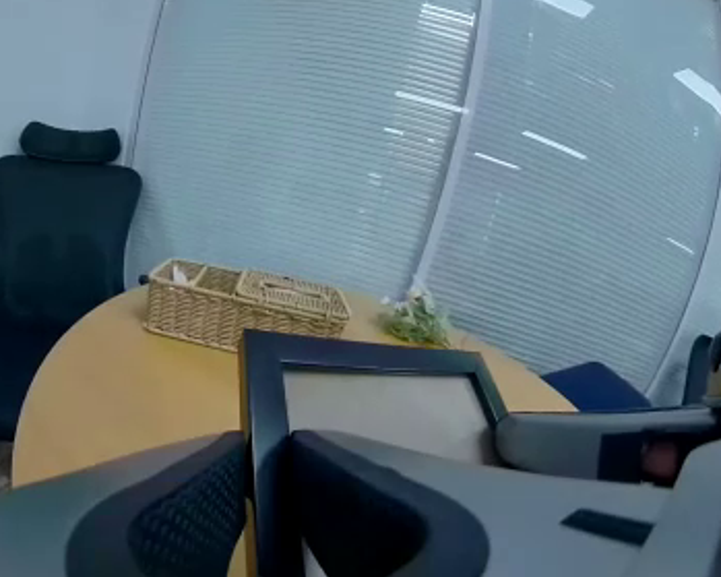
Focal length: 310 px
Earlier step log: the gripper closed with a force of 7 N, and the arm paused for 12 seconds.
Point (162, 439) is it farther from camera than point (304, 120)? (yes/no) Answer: no
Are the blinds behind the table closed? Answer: Yes, the blinds behind the table are closed.
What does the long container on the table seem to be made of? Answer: It seems to be made of woven wicker or a similar fibre.
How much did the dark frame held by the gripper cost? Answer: The photo can't tell me that.
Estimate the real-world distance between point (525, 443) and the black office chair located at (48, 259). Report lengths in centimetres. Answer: 111.4
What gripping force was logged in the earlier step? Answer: 7 N
